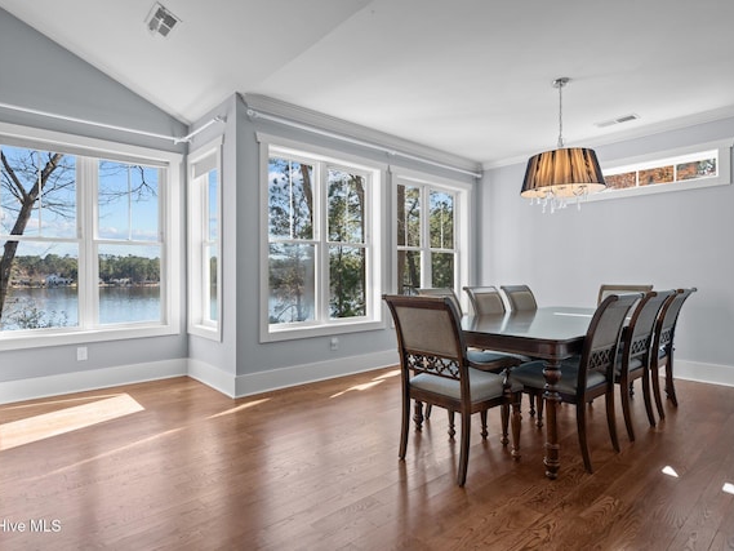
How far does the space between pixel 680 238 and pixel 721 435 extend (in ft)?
7.59

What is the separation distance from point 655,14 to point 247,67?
2.77 metres

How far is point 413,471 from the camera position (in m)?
2.34

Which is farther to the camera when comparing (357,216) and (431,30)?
(357,216)

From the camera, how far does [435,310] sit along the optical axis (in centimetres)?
221

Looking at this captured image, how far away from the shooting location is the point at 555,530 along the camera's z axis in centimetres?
183

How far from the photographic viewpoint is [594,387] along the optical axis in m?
2.49

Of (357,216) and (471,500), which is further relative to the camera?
(357,216)

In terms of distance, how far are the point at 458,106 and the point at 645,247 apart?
2.53 metres

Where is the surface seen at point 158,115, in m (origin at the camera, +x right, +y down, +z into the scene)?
(-2.08, -1.59, 4.29)

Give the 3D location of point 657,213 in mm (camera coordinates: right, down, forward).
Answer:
(3031, -648, 4653)

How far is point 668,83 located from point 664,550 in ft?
11.5

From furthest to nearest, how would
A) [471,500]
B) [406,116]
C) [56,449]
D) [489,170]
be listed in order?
[489,170] > [406,116] > [56,449] > [471,500]

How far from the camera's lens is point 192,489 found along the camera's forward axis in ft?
7.00

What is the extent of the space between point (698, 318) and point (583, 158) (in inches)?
97.8

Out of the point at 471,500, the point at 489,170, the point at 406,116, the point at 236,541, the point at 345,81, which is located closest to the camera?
the point at 236,541

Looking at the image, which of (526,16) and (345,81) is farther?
(345,81)

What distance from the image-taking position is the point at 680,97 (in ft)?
12.9

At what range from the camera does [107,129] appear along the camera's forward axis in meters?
3.99

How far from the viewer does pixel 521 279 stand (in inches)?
228

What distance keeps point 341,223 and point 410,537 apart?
3.41 meters

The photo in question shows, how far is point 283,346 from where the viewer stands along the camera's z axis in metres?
4.06

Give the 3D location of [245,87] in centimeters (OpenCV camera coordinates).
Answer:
(-102, -157, 363)
